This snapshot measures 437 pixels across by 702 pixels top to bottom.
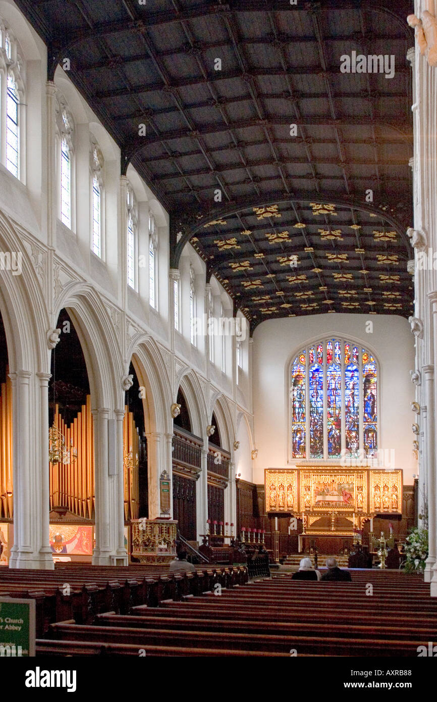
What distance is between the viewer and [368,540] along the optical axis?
3095cm

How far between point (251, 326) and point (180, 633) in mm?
29216

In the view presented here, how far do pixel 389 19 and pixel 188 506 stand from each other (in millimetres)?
14539

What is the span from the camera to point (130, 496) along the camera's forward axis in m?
20.8

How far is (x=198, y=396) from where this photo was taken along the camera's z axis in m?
25.8

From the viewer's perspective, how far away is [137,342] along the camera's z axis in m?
19.7

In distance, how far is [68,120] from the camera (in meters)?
16.9

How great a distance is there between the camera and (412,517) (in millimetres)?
31469

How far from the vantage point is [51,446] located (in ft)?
51.7

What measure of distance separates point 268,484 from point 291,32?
20449mm

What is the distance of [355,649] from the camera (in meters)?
4.84

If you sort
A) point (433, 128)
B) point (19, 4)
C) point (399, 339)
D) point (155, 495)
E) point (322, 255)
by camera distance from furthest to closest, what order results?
point (399, 339), point (322, 255), point (155, 495), point (19, 4), point (433, 128)

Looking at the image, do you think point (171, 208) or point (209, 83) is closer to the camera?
point (209, 83)

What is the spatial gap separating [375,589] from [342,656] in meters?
5.90

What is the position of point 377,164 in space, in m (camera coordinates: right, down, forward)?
(3.66, -4.28, 19.92)

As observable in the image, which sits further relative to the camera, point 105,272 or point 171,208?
point 171,208

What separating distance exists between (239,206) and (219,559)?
928cm

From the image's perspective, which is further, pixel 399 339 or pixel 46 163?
pixel 399 339

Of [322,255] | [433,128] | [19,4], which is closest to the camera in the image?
[433,128]

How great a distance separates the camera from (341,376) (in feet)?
109

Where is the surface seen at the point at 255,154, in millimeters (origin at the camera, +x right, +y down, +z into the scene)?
(865, -4584, 20219)

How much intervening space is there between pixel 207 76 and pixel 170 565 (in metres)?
9.12

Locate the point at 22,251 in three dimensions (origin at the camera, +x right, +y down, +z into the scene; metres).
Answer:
(-3.11, -1.58, 13.77)
